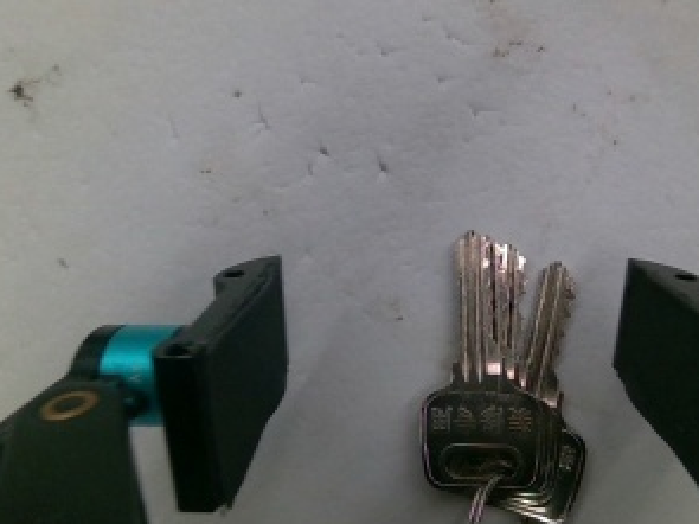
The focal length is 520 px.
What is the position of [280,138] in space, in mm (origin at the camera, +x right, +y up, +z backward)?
(-16, 29, -122)

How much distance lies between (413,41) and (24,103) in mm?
94

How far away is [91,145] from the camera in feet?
0.417

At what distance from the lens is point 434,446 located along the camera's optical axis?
10.1 cm

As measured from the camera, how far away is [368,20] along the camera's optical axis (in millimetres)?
124

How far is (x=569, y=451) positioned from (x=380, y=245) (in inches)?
2.29

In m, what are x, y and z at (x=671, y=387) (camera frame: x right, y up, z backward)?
(0.050, -0.019, -0.074)

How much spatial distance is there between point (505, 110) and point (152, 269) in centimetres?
8.8

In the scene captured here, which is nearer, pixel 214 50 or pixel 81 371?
pixel 81 371

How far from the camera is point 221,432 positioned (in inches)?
2.77

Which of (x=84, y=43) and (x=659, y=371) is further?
(x=84, y=43)

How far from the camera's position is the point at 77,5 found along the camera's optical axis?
0.134 m

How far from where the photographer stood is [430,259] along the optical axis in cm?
11.3

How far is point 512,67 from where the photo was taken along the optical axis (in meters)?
0.118

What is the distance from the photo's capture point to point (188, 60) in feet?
0.419

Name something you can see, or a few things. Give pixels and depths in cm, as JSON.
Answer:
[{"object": "white mat", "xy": [257, 124], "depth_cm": 12.3}]

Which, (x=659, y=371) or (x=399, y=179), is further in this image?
(x=399, y=179)

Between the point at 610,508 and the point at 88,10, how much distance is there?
0.543ft
